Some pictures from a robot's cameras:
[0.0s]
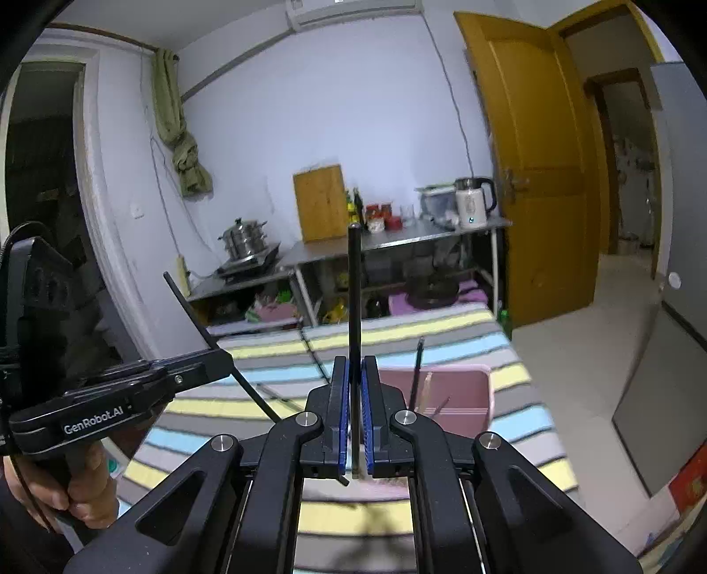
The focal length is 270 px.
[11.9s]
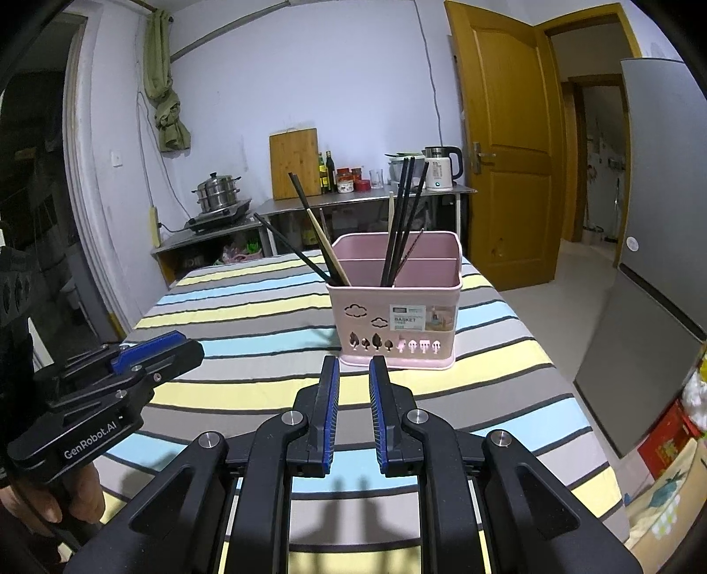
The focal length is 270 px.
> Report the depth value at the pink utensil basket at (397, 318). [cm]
about 29 centimeters
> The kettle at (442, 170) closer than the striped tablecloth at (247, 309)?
no
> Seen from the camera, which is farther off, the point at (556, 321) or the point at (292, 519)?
the point at (556, 321)
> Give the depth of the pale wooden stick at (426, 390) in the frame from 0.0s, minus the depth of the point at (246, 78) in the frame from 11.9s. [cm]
-96 centimeters
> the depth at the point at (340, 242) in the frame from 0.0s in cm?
about 146 centimeters
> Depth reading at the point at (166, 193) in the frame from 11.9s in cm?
about 137 centimeters
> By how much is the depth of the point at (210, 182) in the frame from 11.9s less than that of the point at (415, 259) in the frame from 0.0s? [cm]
31 centimeters
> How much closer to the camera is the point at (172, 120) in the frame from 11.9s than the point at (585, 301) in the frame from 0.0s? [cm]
20 centimeters
